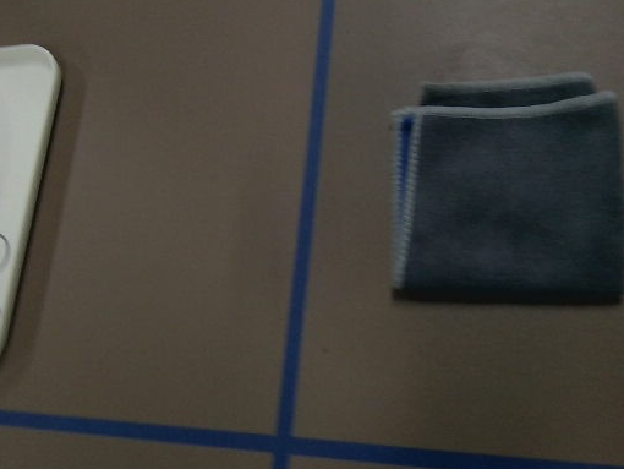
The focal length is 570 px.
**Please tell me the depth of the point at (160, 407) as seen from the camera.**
35.0 centimeters

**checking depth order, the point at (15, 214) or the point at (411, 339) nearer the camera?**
the point at (411, 339)

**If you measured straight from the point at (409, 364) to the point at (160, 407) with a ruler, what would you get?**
15.6 centimeters

